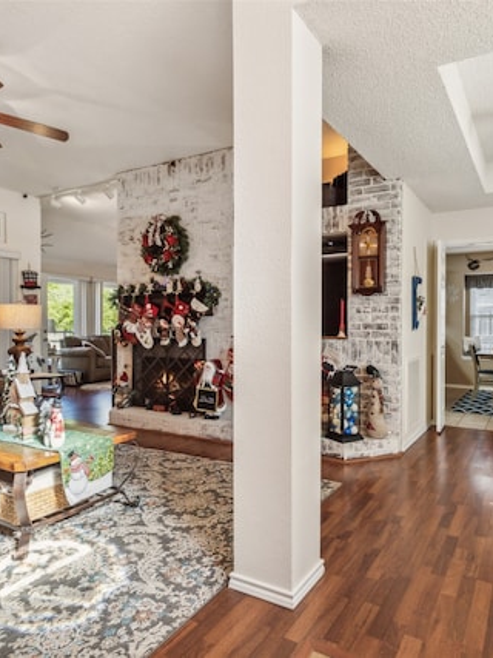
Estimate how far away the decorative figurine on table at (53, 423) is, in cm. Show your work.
Edge pixels: (55, 398), (55, 449)
Physical span ≈ 29.6 cm
Apparent span = 449 - 398 = 51 px
Focal length ≈ 440 px
Depth = focal length * physical span / apparent span = 440 * 29.6 / 51 = 255.4 cm
